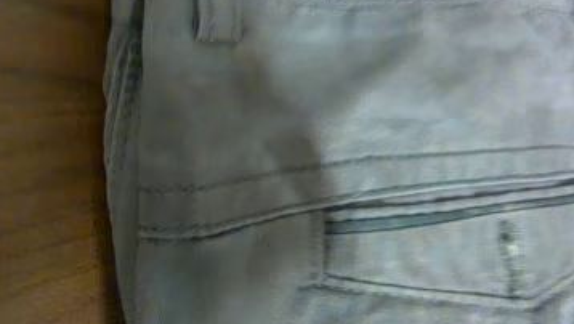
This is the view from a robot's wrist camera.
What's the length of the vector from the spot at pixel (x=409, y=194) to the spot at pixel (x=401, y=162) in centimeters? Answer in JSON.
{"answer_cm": 0.9}
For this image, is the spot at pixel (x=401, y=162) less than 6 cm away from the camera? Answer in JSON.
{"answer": false}
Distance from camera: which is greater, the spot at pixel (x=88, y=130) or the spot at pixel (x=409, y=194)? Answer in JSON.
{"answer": "spot at pixel (x=409, y=194)"}
